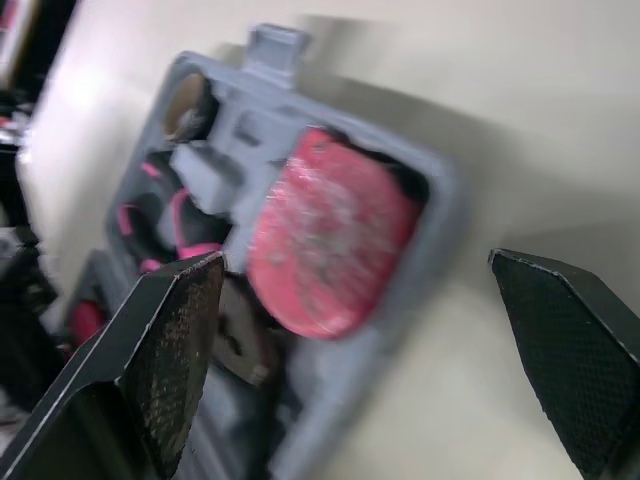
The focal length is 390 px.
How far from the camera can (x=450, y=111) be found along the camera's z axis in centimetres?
10.7

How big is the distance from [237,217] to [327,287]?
61mm

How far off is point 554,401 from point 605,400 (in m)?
0.014

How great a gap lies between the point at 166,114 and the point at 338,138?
0.128 meters

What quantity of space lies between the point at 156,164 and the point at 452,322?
0.166 m

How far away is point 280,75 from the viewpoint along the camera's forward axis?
14.0 cm

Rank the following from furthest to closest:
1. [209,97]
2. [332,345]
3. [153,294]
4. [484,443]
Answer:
[209,97] → [332,345] → [484,443] → [153,294]

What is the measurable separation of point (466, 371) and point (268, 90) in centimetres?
11.2

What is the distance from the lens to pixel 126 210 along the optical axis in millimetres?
218

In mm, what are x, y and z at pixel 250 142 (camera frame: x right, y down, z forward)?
(-29, -39, 161)

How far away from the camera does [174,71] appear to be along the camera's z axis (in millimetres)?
206

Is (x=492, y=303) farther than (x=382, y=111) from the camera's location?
No

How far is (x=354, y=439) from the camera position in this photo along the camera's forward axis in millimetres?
113

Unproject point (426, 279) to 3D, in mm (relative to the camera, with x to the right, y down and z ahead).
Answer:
(26, 10, 96)

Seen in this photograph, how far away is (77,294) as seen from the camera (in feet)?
0.834

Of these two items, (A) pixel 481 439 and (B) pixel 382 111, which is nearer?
(A) pixel 481 439

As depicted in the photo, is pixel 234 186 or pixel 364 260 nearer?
pixel 364 260

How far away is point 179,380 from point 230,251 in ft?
0.277

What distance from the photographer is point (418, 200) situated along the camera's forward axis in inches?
3.90

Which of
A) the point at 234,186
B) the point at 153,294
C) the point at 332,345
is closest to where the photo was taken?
the point at 153,294

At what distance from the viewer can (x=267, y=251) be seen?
0.129m

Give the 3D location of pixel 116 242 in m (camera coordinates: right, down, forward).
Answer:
(-0.117, 0.002, 0.223)

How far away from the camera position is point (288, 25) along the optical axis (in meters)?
0.166
